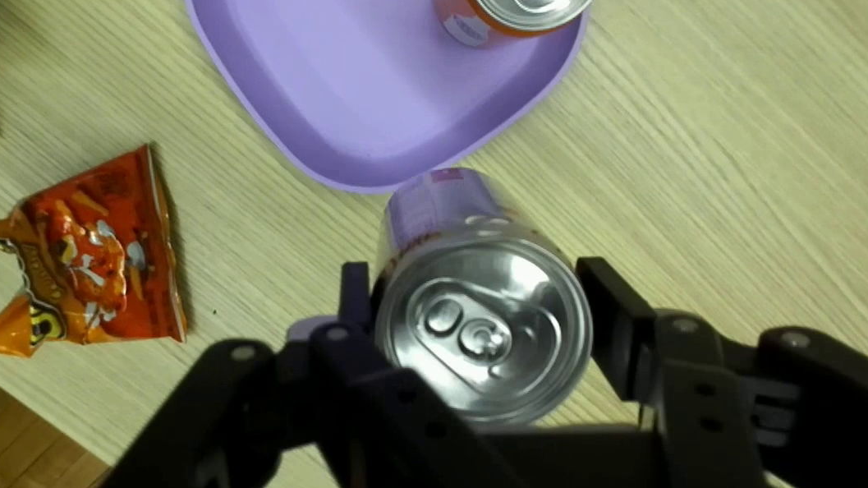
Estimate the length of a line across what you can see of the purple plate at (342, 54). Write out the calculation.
Real span ≈ 18.4 cm
Opposite edges: (217, 66), (568, 66)
Span in the image = 568 - 217 = 351 px
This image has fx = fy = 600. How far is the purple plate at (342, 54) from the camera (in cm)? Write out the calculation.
Distance = focal length * real span / span in the image = 600 * 18.4 / 351 = 31.5 cm
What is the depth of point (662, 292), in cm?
36.7
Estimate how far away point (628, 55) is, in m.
0.335
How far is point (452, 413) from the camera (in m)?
0.093
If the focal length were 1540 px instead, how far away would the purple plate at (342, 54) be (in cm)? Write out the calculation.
Distance = focal length * real span / span in the image = 1540 * 18.4 / 351 = 80.7 cm
